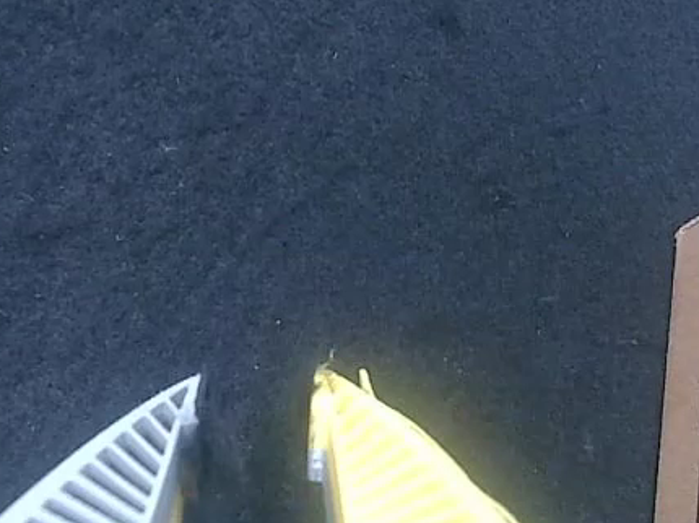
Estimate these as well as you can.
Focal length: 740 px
**Camera distance of the surface at (520, 380)?
(1) 136 mm
(2) 330 mm
(3) 211 mm**
(3)

**Camera distance of the surface at (586, 520)?
(1) 94 mm
(2) 198 mm
(3) 136 mm**
(2)

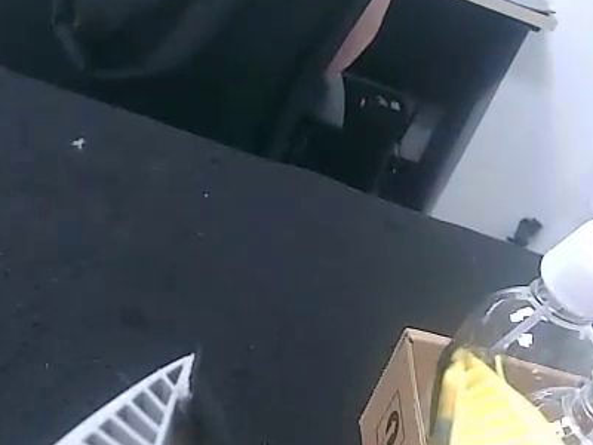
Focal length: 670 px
**Camera distance of the surface at (97, 370)?
(1) 265 mm
(2) 405 mm**
(1)

**Camera distance of the surface at (338, 318)?
(1) 196 mm
(2) 343 mm**
(2)

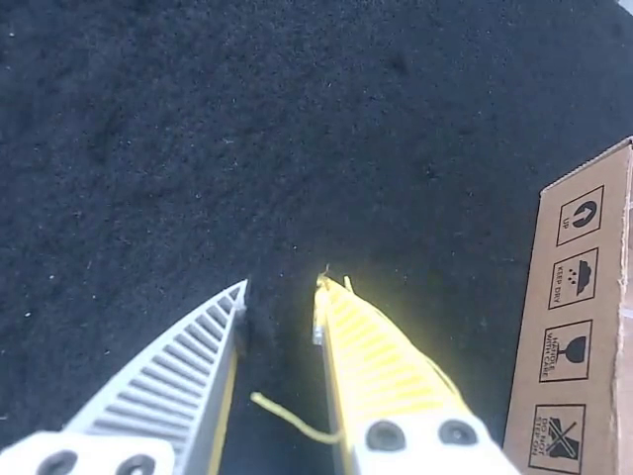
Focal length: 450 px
**Camera distance of the surface at (485, 32)?
(1) 951 mm
(2) 291 mm
(3) 526 mm
(4) 1721 mm**
(2)

**Camera distance of the surface at (191, 387)?
(1) 166 mm
(2) 98 mm
(3) 58 mm**
(2)

